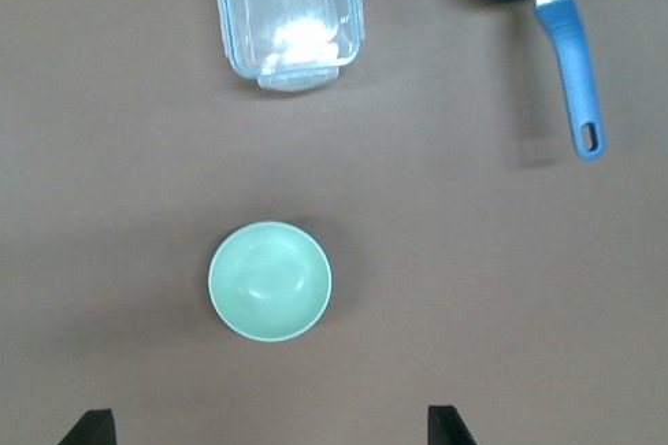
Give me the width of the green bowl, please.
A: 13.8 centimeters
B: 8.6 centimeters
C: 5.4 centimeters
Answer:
A
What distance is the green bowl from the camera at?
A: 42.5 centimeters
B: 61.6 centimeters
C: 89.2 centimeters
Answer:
B
